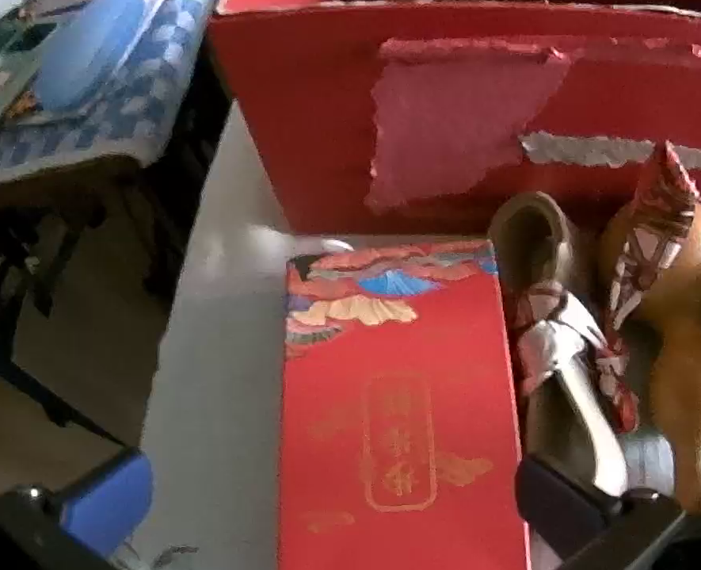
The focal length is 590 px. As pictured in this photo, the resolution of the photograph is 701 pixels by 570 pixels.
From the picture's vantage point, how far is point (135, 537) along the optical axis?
0.22 m

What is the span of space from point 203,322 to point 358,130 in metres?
0.12

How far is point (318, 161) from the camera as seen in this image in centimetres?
23.3

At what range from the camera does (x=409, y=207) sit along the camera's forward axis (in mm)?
251

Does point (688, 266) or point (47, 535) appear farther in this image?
point (688, 266)

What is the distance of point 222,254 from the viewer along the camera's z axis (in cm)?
29.0

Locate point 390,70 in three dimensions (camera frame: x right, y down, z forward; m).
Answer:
(0.013, -0.071, 0.187)

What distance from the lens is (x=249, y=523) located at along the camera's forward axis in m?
0.22

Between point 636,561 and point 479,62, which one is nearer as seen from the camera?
point 636,561

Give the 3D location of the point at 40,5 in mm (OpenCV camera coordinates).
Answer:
(-302, -279, 476)

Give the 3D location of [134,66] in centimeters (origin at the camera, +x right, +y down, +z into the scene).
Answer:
(-16.4, -16.8, 40.8)

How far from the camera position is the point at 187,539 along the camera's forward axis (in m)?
0.22

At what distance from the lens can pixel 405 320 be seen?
0.20 m

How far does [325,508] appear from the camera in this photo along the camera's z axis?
17.2cm

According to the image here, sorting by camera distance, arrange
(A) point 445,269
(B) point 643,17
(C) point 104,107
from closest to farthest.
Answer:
(B) point 643,17 → (A) point 445,269 → (C) point 104,107

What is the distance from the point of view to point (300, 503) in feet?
0.57

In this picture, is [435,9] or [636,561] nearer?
[636,561]

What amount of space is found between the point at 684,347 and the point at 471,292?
84 millimetres

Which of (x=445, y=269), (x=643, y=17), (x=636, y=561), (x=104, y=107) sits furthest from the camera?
(x=104, y=107)

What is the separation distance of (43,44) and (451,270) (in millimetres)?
419

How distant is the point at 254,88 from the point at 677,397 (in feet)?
0.62

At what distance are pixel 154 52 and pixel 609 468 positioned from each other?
0.41m

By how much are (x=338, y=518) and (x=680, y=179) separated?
0.15m
